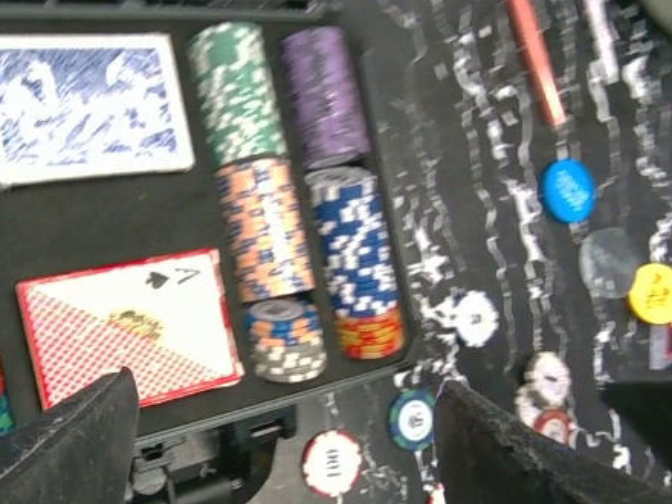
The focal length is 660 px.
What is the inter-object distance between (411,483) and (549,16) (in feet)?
1.26

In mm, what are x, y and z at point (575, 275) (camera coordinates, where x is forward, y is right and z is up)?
(532, 187, -19)

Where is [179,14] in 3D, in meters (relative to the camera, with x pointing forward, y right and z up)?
(0.335, -0.079, 0.119)

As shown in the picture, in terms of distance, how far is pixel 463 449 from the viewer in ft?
0.40

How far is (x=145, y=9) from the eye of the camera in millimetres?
328

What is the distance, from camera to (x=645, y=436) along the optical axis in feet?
1.19

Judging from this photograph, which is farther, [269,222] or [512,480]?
[269,222]

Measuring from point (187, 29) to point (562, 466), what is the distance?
302 mm

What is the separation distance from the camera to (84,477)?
108 millimetres

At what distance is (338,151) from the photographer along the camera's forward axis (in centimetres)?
35.3

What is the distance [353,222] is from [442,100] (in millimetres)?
174

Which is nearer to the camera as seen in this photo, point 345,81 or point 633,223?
point 345,81

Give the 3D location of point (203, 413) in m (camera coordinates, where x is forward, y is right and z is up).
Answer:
(0.311, -0.064, -0.078)

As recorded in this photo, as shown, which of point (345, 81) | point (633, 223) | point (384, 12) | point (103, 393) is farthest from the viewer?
point (633, 223)

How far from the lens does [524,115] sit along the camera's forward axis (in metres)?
0.53

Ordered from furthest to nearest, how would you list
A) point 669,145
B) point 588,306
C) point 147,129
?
1. point 669,145
2. point 588,306
3. point 147,129

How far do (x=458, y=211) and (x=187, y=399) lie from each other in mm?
254

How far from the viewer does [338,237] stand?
35.5 centimetres

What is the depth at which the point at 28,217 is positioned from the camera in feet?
0.93

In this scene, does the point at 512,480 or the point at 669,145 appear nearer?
the point at 512,480

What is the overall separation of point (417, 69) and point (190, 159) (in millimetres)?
221

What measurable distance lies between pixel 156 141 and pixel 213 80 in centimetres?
4.3

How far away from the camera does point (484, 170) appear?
49.9 cm
